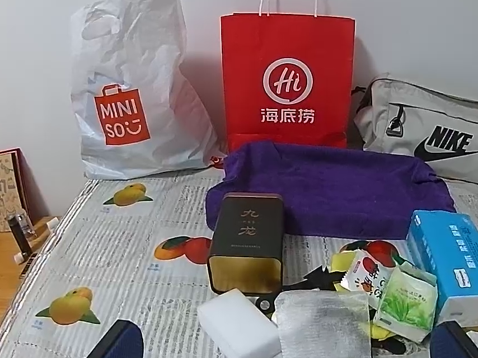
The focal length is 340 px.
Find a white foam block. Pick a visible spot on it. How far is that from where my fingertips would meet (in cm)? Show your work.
Where the fingertips would meet: at (286, 314), depth ≈ 13.1 cm
White foam block: at (232, 322), depth ≈ 32.1 cm
Ahead = object depth − fingertip depth = 32.1 − 13.1 = 19.0 cm
Right of the fingertips ≈ -5.3 cm
Down from the fingertips ≈ 5.9 cm
Straight-line distance = √(ahead² + right² + down²) = √(19.0² + (-5.3)² + 5.9²) = 20.6 cm
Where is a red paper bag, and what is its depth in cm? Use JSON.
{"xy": [285, 65], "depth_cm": 54.2}
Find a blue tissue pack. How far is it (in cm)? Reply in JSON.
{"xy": [444, 241], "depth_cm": 38.7}
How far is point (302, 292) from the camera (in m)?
0.327
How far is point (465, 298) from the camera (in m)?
0.322
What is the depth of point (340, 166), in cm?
62.6
